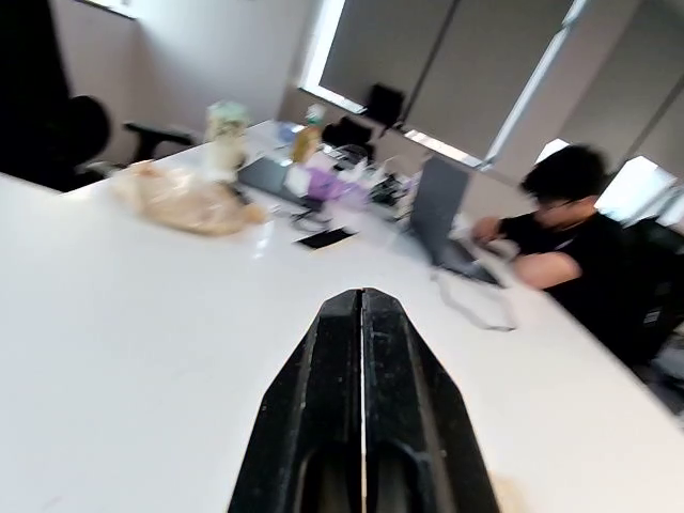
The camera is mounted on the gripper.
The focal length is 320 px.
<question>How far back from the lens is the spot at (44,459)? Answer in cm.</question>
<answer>21.4 centimeters</answer>
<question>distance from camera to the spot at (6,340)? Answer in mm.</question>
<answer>273 millimeters</answer>
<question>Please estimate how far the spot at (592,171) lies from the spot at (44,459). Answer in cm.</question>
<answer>125.9 centimeters</answer>
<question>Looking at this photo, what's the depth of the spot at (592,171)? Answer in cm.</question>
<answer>96.0 centimeters</answer>
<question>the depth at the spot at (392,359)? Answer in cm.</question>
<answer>6.4 centimeters</answer>
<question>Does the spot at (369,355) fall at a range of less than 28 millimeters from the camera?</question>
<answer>No</answer>
